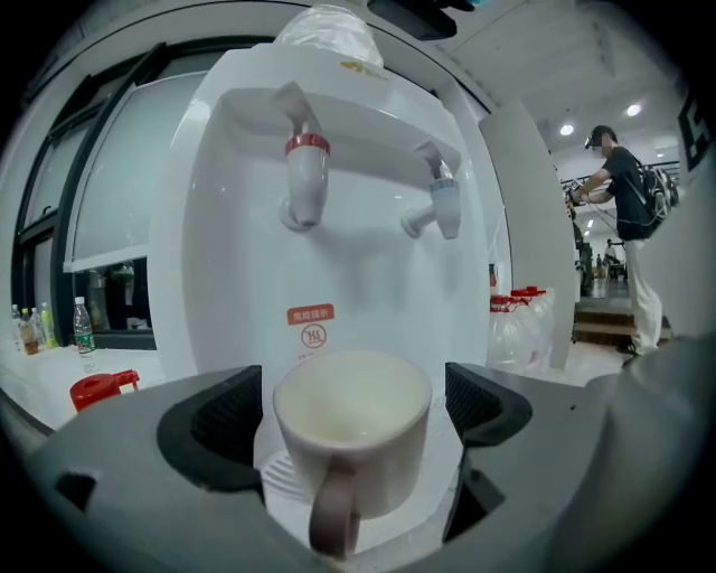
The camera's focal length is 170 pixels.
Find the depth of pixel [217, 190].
about 8.2 cm
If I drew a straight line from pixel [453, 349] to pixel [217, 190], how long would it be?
about 25.8 cm
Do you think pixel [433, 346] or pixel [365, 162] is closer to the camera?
pixel [365, 162]
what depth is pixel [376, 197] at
about 13.2 cm
